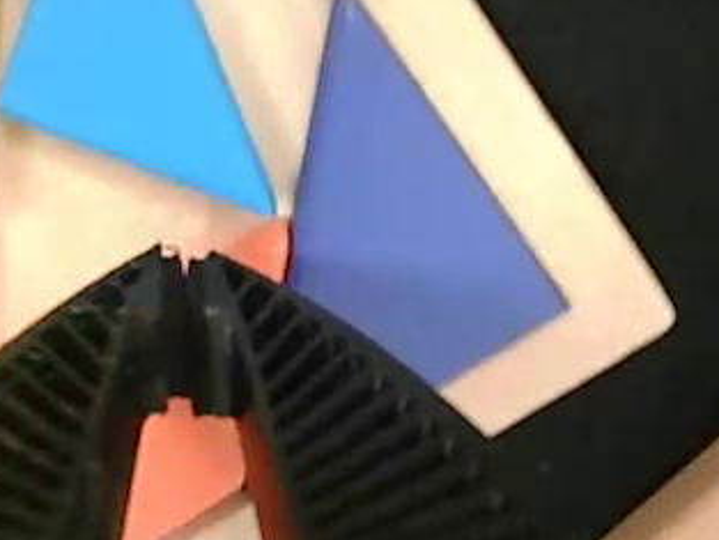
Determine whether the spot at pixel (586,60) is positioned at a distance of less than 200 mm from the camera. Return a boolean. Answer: true
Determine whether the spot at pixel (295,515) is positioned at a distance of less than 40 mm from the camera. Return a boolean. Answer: false
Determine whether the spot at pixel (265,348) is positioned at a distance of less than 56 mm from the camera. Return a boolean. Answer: false
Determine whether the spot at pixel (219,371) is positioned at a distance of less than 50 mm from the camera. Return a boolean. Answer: false
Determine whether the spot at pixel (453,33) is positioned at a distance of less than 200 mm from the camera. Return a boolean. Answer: true
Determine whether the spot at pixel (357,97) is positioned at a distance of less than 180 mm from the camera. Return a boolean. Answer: true
